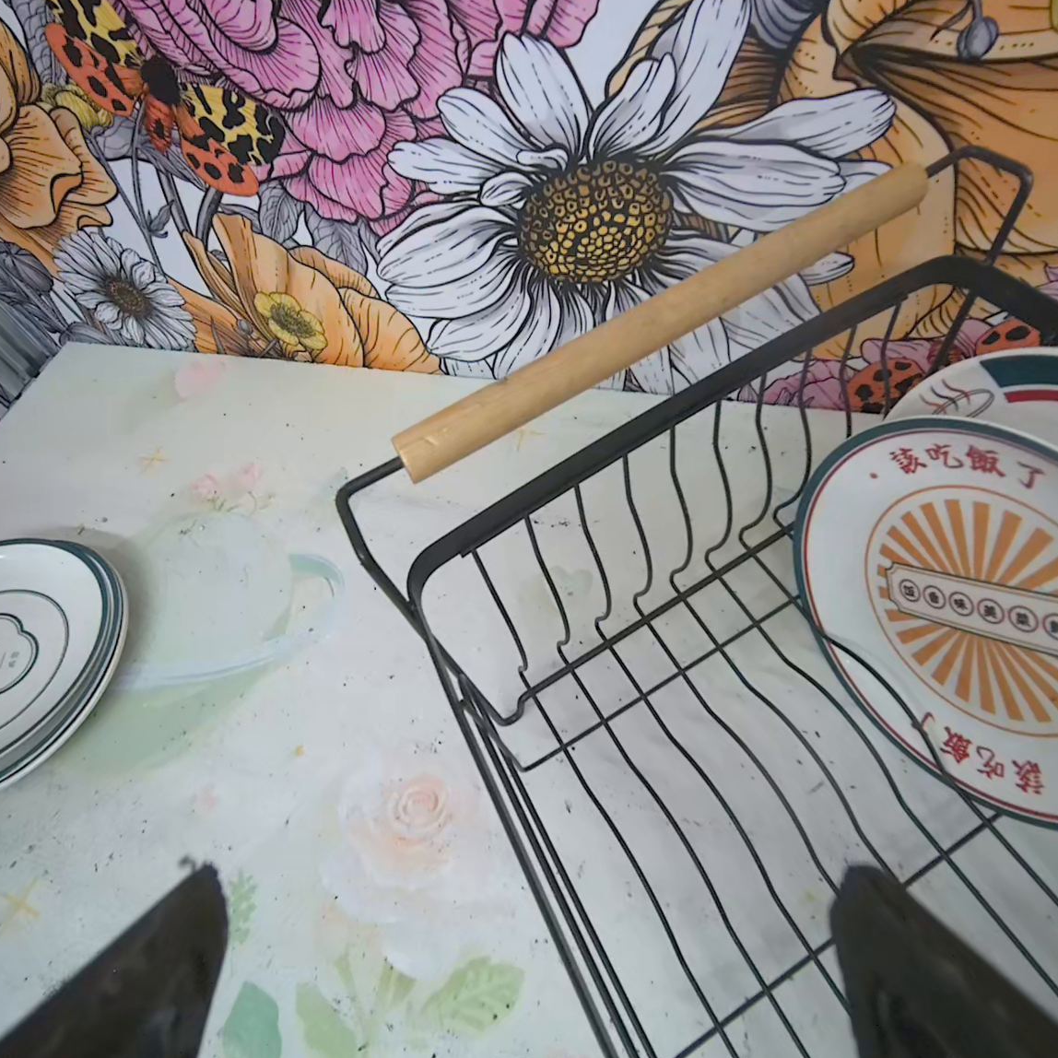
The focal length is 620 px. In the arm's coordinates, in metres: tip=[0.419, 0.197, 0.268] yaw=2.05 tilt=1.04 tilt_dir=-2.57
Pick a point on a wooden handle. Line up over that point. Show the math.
Wooden handle: pixel (452, 433)
Where the gripper would land: (608, 951)
Offset right in the picture ≈ -0.037 m
Offset up in the picture ≈ 0.149 m
Picture right, in the arm's axes = (cos(yaw), sin(yaw)) = (cos(2.05), sin(2.05)) = (-0.461, 0.887)
Picture up, in the arm's axes = (-sin(yaw), cos(yaw)) = (-0.887, -0.461)
Move = offset right × picture right + offset up × picture up = -0.037 × (-0.461, 0.887) + 0.149 × (-0.887, -0.461) = (-0.115, -0.102) m
Goal = tip + move = (0.419, 0.197) + (-0.115, -0.102) = (0.304, 0.095) m
Length of the move = √((-0.115)² + (-0.102)²) = 0.154 m
Already lined up (within 0.02 m)? 0.154 ≥ 0.02, so no
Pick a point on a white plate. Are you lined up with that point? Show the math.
White plate: pixel (987, 571)
Where the gripper would land: (608, 951)
Offset right in the picture ≈ 0.176 m
Offset up in the picture ≈ 0.125 m
Picture right, in the arm's axes = (cos(yaw), sin(yaw)) = (cos(2.05), sin(2.05)) = (-0.461, 0.887)
Picture up, in the arm's axes = (-sin(yaw), cos(yaw)) = (-0.887, -0.461)
Move = offset right × picture right + offset up × picture up = 0.176 × (-0.461, 0.887) + 0.125 × (-0.887, -0.461) = (-0.192, 0.098) m
Goal = tip + move = (0.419, 0.197) + (-0.192, 0.098) = (0.227, 0.295) m
Length of the move = √((-0.192)² + 0.098²) = 0.216 m
Lined up (within 0.02 m)? 0.216 ≥ 0.02, so no
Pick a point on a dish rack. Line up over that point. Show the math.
Dish rack: pixel (692, 779)
Where the gripper would land: (608, 951)
Offset right in the picture ≈ 0.053 m
Offset up in the picture ≈ 0.075 m
Picture right, in the arm's axes = (cos(yaw), sin(yaw)) = (cos(2.05), sin(2.05)) = (-0.461, 0.887)
Picture up, in the arm's axes = (-sin(yaw), cos(yaw)) = (-0.887, -0.461)
Move = offset right × picture right + offset up × picture up = 0.053 × (-0.461, 0.887) + 0.075 × (-0.887, -0.461) = (-0.091, 0.012) m
Goal = tip + move = (0.419, 0.197) + (-0.091, 0.012) = (0.328, 0.209) m
Length of the move = √((-0.091)² + 0.012²) = 0.092 m
Already lined up (within 0.02 m)? 0.092 ≥ 0.02, so no
